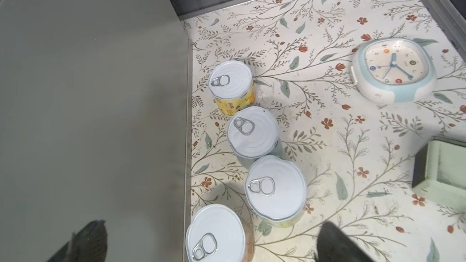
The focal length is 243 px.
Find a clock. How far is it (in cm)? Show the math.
Position in the image: (392, 70)
Edge pixels: (388, 38), (397, 103)
Size in the image = sqrt((397 - 388)^2 + (103 - 38)^2) = 66 px
Real size ≈ 10.2 cm
Distance from the camera = focal length * real size / size in the image = 243 * 10.2 / 66 = 37.6 cm
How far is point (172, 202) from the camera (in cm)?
34.0
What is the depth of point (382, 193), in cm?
31.4
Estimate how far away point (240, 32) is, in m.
0.541
